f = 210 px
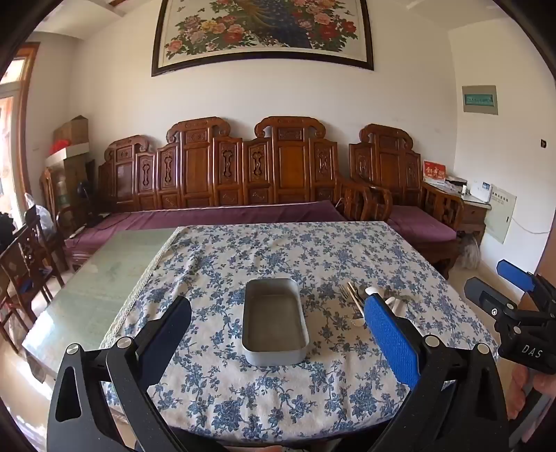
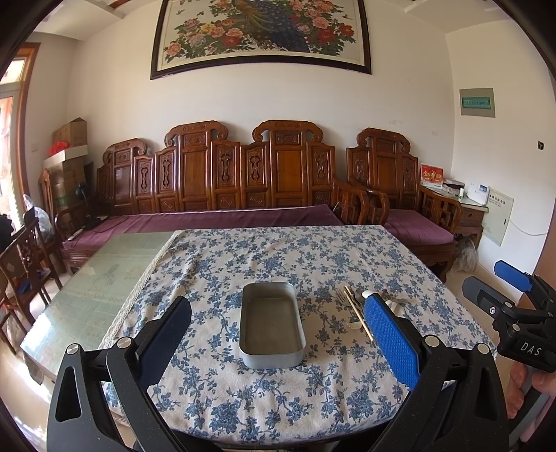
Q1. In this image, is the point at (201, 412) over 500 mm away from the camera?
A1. no

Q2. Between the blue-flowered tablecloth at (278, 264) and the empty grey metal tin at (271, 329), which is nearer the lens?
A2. the empty grey metal tin

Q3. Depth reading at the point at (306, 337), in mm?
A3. about 425 mm

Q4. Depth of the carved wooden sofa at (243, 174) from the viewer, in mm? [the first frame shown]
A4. about 1499 mm

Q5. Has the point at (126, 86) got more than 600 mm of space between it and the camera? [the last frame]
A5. yes

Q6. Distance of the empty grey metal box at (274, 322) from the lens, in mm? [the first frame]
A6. about 455 mm

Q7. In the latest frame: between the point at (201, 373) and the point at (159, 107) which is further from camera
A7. the point at (159, 107)

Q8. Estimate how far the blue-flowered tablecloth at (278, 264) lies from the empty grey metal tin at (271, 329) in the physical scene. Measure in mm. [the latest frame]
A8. about 263 mm

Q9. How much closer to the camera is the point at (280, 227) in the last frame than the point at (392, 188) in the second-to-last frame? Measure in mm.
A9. 600 mm

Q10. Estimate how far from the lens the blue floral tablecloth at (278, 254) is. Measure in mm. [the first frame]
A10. about 717 mm

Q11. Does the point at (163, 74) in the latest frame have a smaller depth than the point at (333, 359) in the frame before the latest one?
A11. no

